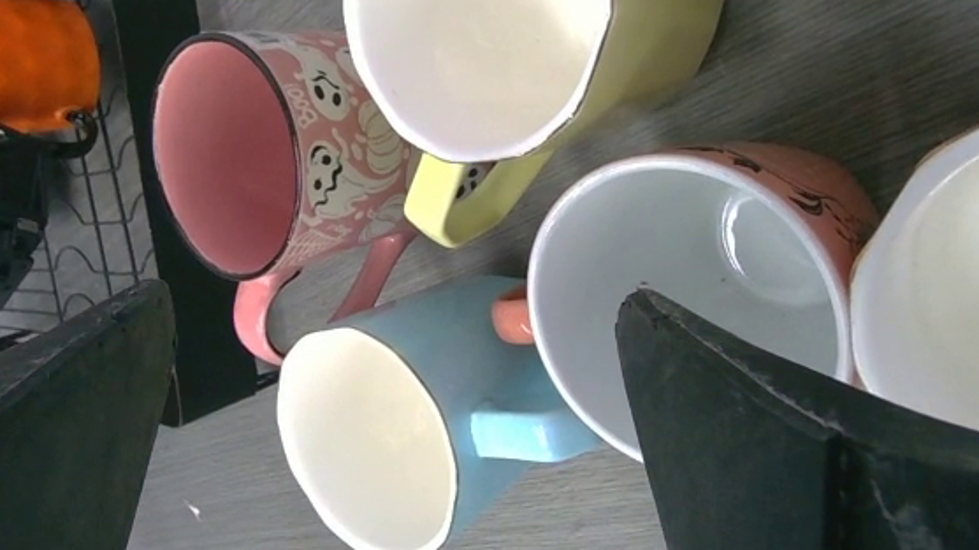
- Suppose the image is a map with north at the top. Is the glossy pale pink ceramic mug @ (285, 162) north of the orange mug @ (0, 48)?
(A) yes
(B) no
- B
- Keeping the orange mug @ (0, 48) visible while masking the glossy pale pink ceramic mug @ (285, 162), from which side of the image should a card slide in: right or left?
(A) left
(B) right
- B
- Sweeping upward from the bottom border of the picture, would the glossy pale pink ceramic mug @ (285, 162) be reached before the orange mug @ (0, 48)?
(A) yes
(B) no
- A
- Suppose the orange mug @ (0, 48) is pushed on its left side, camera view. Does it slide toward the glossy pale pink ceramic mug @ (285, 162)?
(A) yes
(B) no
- A
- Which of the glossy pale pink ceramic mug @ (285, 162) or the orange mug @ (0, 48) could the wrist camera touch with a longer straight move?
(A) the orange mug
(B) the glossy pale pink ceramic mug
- A
